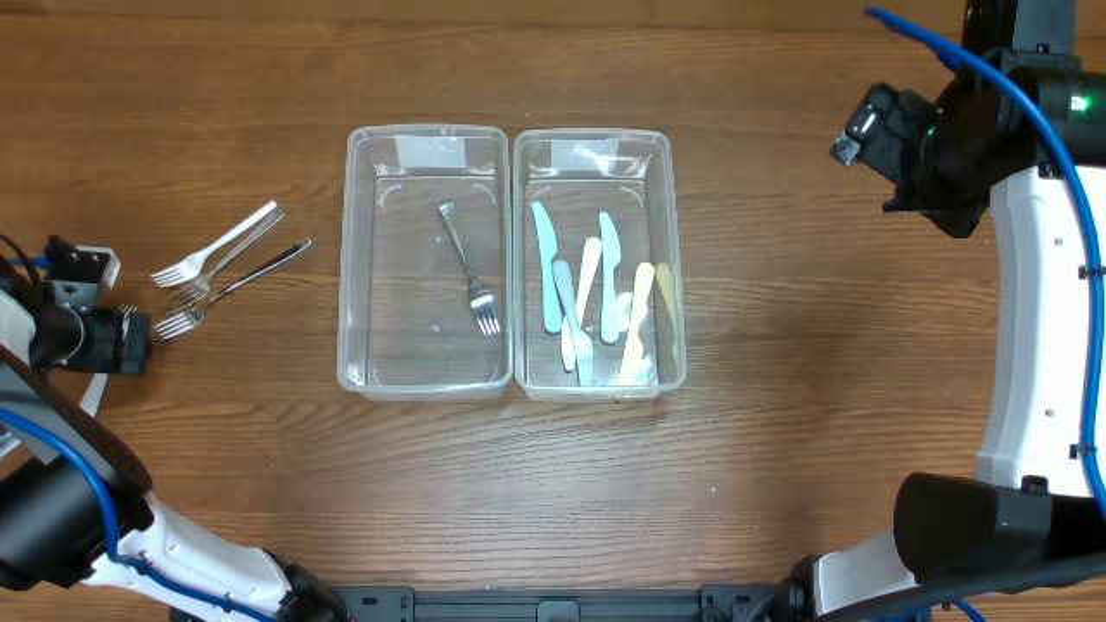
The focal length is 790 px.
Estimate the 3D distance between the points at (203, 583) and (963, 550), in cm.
51.1
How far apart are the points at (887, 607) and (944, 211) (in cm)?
30.9
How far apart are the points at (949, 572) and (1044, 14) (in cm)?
34.9
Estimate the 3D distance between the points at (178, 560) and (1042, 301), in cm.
57.3
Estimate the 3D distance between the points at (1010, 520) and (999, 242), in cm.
16.5
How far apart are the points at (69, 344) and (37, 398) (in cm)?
33.3
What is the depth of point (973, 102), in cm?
47.7
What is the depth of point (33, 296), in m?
0.66
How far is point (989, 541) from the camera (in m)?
0.42
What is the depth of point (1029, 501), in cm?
41.0
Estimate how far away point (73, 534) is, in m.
0.47
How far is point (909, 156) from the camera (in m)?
0.60
